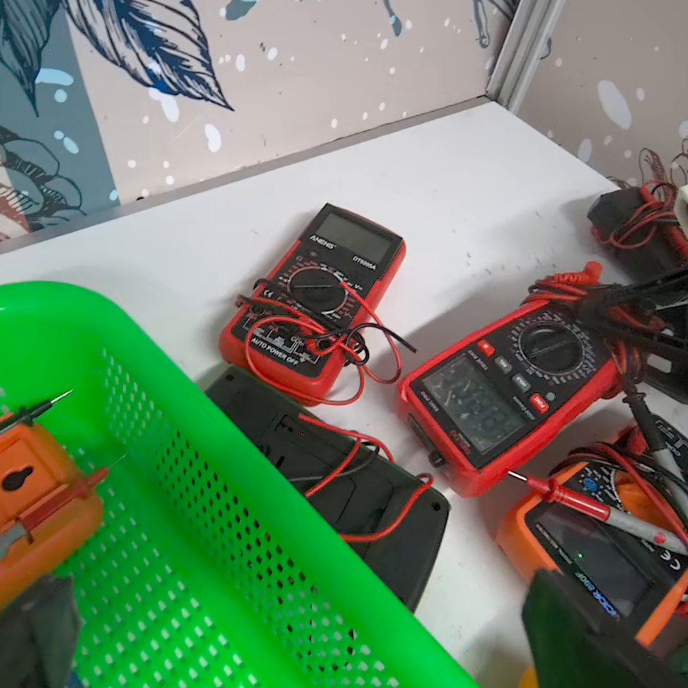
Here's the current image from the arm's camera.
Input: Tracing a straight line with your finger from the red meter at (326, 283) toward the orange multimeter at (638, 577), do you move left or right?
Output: right
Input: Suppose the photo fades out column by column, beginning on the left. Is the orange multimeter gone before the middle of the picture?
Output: no
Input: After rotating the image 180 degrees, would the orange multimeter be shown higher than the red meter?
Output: yes
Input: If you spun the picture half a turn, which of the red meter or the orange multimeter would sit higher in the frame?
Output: the orange multimeter
